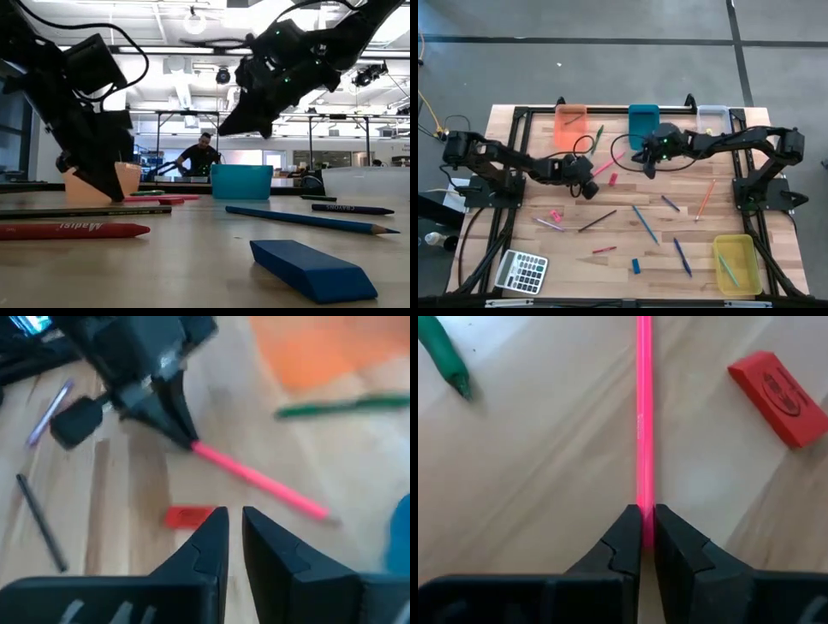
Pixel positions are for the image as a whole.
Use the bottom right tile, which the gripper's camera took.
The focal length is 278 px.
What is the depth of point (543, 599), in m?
0.034
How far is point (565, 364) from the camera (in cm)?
12.5
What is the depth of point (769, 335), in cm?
13.6
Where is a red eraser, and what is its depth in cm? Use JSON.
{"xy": [780, 397], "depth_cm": 12.1}
